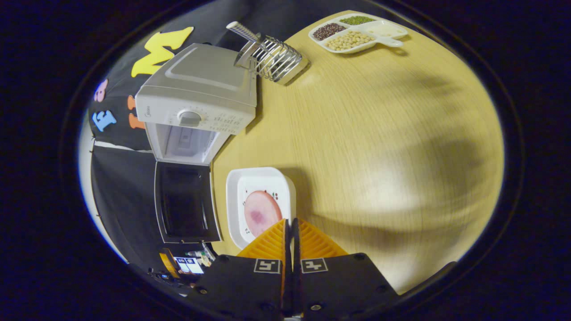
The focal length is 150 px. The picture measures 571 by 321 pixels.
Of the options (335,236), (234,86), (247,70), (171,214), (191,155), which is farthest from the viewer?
(191,155)

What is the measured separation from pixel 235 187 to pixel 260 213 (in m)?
0.09

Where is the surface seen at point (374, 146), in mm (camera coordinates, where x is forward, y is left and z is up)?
(107, -76, 17)

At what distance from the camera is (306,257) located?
0.247 ft

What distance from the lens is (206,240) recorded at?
388 millimetres

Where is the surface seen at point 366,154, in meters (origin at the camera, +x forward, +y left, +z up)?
(0.113, -0.071, 0.008)

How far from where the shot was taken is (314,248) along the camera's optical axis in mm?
86

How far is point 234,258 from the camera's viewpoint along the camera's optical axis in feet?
0.20

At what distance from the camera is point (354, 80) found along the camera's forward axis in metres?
0.12

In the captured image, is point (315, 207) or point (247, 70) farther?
point (247, 70)

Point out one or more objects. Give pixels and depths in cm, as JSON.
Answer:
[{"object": "square white plate", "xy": [235, 187], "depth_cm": 24.9}]

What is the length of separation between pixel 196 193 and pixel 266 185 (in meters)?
0.43

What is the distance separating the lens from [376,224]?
9.6cm

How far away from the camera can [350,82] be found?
121 mm

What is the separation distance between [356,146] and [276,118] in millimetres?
144

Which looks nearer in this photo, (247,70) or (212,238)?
(247,70)

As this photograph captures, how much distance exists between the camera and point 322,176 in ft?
0.49

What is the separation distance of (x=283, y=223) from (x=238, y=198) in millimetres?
142
